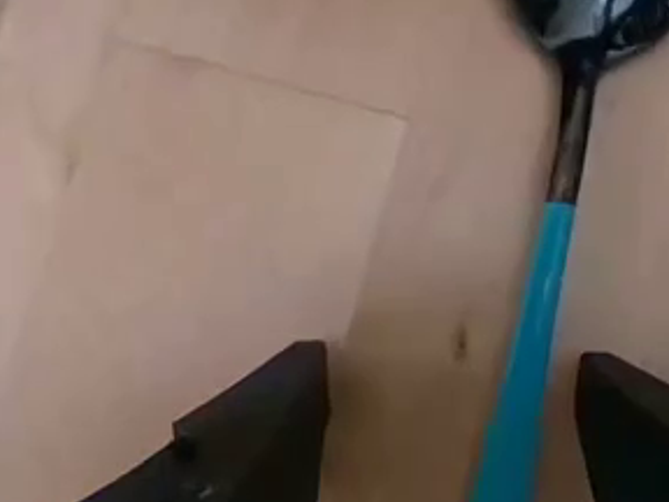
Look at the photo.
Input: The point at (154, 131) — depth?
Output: Approx. 11.1 cm.
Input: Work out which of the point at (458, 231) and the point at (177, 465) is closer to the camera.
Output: The point at (177, 465).
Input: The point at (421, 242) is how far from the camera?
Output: Approx. 10.6 cm.
